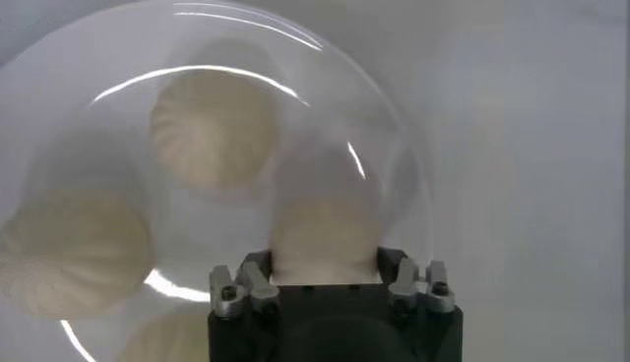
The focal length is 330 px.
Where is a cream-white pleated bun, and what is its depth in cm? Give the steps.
Position in the image: (77, 256)
Endpoints: (76, 191), (76, 317)
Span in the image = 317 - 191 = 126 px
Actual span ≈ 8.0 cm
Depth = focal length × actual span / span in the image = 330 × 8.0 / 126 = 21.0 cm
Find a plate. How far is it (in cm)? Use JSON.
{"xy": [82, 85], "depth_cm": 21.3}
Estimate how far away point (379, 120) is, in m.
0.24
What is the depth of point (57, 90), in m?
0.21
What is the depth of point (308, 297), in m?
0.16
